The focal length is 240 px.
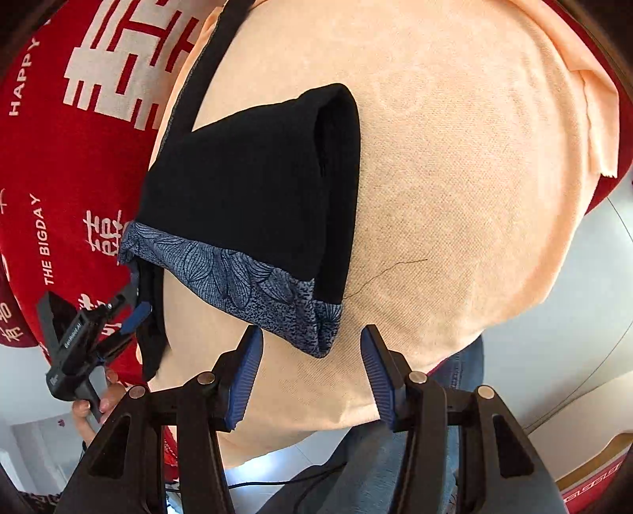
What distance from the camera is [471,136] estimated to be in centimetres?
9.5

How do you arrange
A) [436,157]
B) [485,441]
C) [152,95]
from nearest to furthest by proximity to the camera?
[485,441], [436,157], [152,95]

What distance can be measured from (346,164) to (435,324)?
0.107 meters

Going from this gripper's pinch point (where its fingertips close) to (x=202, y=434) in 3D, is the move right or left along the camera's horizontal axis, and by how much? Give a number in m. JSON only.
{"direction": "left", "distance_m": 0.031}

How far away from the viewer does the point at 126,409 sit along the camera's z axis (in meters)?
0.053

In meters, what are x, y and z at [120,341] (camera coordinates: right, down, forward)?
(-0.250, 0.091, 0.234)

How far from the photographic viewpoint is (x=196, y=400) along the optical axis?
0.063m

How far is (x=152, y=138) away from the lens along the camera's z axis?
35.9 cm

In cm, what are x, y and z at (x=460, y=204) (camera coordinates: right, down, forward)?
(7.7, -3.5, 10.8)

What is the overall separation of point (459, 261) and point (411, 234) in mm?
31

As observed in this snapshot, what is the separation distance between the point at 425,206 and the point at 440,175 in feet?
0.064

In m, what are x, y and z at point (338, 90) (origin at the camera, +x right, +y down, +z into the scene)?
(0.015, -0.107, 0.115)

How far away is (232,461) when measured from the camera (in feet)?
1.250

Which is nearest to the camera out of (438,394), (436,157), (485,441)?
(485,441)

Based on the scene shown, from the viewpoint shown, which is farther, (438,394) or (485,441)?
(438,394)

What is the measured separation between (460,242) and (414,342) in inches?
2.58

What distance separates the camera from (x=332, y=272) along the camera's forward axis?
15.0 centimetres

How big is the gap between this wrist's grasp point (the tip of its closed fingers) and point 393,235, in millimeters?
73

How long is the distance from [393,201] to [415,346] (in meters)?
0.088

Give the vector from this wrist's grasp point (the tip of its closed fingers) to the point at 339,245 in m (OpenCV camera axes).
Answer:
(0.014, -0.052, 0.015)

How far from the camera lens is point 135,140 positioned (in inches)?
13.38

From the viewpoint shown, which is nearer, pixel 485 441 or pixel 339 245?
pixel 485 441

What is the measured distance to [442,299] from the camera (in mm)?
124

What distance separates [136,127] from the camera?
0.323 metres

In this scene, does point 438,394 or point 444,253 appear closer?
point 438,394

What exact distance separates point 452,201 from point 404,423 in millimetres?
107

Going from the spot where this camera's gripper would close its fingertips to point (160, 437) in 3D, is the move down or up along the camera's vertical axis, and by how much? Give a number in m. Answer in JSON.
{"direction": "down", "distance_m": 0.020}
